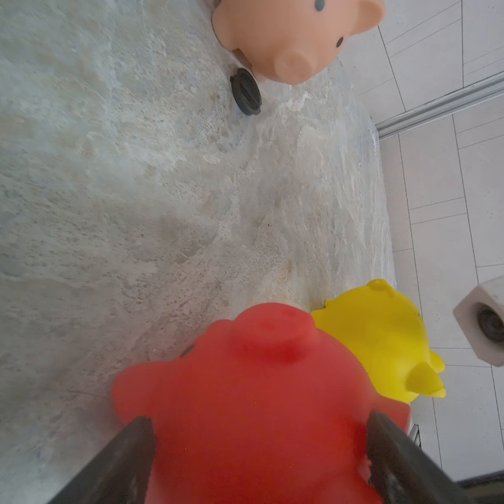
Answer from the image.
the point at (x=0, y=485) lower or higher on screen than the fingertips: lower
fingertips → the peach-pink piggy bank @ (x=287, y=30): 22 cm
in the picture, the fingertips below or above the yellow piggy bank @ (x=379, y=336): below
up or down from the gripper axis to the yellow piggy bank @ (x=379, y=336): down
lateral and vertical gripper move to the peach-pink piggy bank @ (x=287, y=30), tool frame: 2 cm right, then 14 cm up
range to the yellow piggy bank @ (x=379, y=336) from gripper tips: 19 cm
